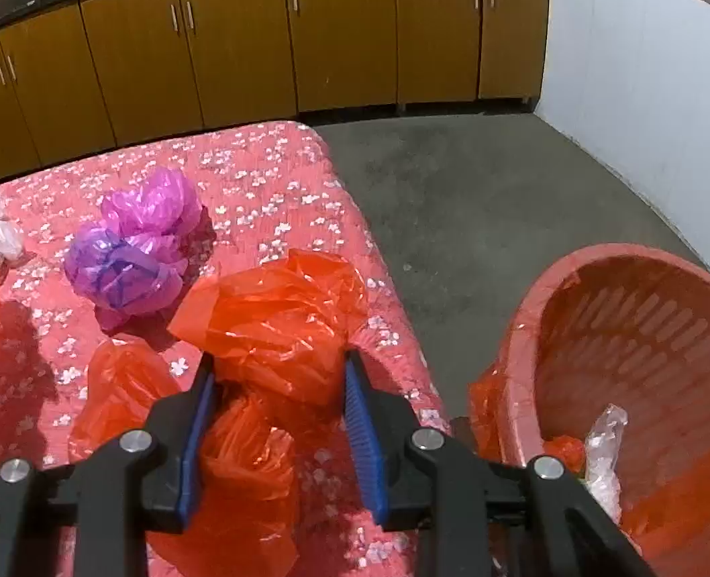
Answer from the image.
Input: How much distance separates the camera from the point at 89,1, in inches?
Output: About 38 in
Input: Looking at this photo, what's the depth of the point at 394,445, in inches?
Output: About 3 in
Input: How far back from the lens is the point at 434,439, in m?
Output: About 0.08 m
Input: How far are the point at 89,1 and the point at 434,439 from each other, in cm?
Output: About 163 cm
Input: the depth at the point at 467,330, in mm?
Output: About 858 mm
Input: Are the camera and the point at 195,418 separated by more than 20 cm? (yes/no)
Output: No
